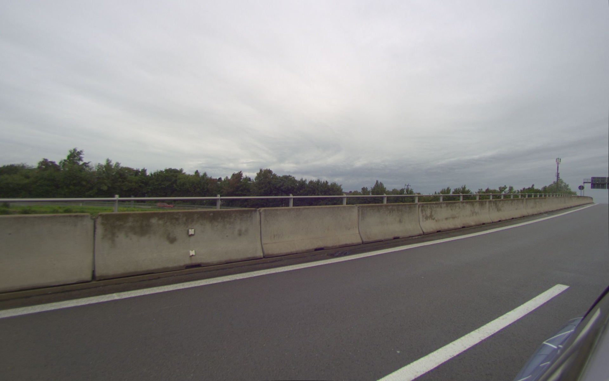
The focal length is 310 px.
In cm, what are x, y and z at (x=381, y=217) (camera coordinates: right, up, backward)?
(235, -84, -912)

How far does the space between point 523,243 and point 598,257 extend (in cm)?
204

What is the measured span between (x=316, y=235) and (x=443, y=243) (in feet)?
12.7

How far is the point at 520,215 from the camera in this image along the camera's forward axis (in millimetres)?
16637

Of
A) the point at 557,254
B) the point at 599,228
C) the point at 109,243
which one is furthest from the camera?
the point at 599,228

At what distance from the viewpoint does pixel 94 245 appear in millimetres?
5030

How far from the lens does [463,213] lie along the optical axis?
12434 mm

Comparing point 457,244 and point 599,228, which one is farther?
point 599,228

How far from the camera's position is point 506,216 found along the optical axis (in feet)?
50.1

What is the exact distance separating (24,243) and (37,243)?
15cm

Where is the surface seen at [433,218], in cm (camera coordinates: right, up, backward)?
(460, -106, -1092)

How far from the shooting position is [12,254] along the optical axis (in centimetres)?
449

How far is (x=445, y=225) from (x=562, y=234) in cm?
380

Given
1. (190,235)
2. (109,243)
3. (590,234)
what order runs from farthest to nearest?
(590,234) > (190,235) > (109,243)

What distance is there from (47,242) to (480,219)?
14245mm

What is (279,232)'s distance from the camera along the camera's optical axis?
23.1 feet

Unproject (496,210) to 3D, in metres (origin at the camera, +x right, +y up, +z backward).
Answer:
(9.15, -1.05, -14.68)

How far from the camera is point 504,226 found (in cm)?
1290

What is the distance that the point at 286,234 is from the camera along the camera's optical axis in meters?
7.12

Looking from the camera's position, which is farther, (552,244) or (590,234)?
(590,234)

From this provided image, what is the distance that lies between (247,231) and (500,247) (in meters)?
6.67

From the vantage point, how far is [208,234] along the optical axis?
20.1ft

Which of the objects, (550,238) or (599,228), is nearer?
(550,238)
